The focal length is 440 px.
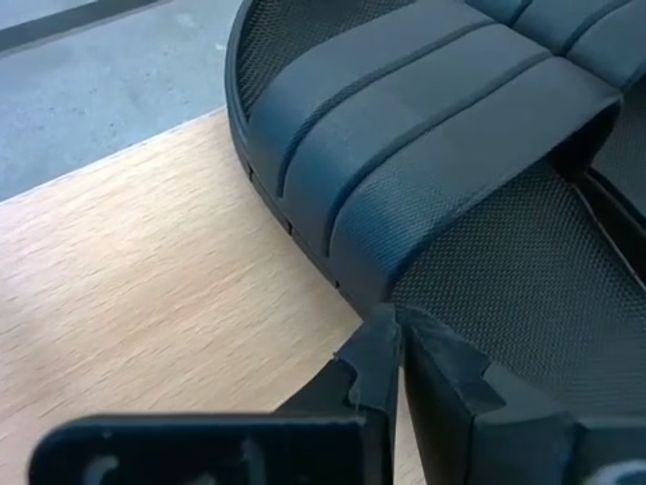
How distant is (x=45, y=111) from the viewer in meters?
1.238

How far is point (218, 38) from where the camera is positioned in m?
1.405

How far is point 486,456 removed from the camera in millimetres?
51

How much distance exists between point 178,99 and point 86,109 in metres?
0.241

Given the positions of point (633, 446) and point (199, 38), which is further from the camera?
point (199, 38)

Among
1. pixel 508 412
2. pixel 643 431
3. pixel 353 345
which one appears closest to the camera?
pixel 643 431

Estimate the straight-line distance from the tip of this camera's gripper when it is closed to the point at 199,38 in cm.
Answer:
150.0

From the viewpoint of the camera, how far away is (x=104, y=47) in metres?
1.340

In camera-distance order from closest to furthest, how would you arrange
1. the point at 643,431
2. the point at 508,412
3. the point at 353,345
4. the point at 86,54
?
1. the point at 643,431
2. the point at 508,412
3. the point at 353,345
4. the point at 86,54

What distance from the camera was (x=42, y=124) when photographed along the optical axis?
1.222 metres

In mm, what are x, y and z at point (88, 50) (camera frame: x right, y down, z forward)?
(-682, -559, 1329)

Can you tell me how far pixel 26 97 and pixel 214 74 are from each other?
1.642 feet

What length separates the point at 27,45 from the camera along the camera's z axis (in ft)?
4.302

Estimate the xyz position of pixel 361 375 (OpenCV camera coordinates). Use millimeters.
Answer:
(6, 21, 68)

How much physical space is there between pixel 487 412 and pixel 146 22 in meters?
1.617

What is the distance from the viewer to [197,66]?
135.2cm

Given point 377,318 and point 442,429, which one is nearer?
point 442,429

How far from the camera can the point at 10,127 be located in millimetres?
1209

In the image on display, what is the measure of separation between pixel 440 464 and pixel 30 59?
158.1cm

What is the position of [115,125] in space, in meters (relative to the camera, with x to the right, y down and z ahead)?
(-0.567, -0.319, 1.243)

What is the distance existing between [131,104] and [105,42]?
0.794 feet

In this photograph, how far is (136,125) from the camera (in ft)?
4.101

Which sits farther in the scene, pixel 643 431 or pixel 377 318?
pixel 377 318

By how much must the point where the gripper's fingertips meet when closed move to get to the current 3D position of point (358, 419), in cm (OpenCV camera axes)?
(-1.7, -0.6, -7.3)

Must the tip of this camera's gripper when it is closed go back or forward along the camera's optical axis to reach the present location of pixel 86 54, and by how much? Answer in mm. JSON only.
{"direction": "forward", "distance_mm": 1216}

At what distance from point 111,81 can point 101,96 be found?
2.22 inches
